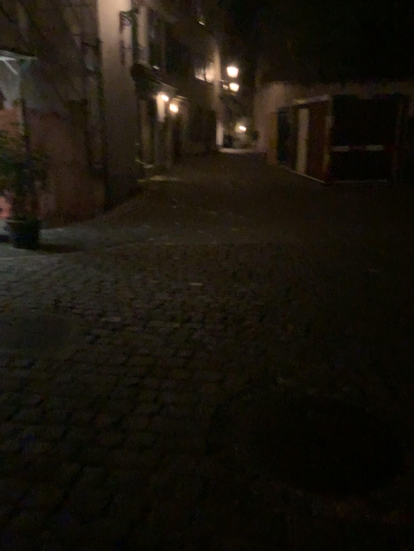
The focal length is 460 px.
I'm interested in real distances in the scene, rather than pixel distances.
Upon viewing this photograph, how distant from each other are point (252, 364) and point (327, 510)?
1.28m

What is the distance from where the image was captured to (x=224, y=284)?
493 cm

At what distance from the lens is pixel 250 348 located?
3.26 meters

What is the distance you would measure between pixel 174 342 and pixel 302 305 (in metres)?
1.42

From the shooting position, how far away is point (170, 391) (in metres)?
2.67

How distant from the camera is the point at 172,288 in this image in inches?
187

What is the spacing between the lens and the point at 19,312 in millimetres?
3959

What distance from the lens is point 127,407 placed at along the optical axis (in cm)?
252

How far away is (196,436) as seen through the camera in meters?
2.26

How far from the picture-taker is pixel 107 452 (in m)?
2.14

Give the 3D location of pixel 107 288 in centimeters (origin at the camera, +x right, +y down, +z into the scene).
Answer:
(-101, 19, 473)

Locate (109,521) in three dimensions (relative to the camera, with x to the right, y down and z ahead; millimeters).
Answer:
(-366, 959, 1756)

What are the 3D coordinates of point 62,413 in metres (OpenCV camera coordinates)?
(-0.77, 0.77, 2.46)

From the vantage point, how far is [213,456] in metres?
2.12

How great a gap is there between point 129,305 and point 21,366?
132 centimetres
